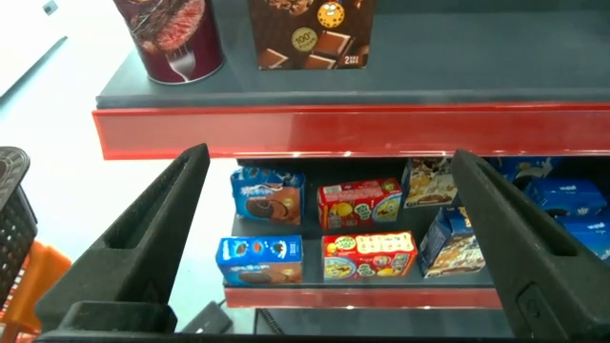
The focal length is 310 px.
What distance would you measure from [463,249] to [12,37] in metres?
2.576

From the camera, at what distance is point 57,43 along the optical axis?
2105 millimetres

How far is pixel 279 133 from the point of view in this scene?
0.235 m

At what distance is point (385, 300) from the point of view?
0.549m

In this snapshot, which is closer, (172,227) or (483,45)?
(172,227)

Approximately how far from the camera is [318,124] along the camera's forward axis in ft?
0.761

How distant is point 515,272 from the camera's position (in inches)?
3.43

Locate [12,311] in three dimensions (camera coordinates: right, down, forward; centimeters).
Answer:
(-24.9, 11.4, 26.2)

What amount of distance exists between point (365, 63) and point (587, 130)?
6.86 inches

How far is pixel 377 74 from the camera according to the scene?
0.809 ft

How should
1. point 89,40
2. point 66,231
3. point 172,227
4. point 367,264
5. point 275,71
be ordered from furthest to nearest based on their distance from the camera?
point 89,40, point 66,231, point 367,264, point 275,71, point 172,227

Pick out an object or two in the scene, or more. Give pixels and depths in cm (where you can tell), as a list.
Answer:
- black mesh basket (11,219)
- small boxes (357,206): 56.9 cm
- red strip (353,129): 23.4 cm

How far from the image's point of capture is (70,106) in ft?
5.644

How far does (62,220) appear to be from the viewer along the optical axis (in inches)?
50.32

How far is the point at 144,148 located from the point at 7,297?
18.5cm

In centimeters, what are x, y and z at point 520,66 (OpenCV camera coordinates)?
(17.7, -9.1, 25.2)

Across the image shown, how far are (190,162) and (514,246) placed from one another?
0.346ft

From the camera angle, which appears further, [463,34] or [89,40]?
[89,40]
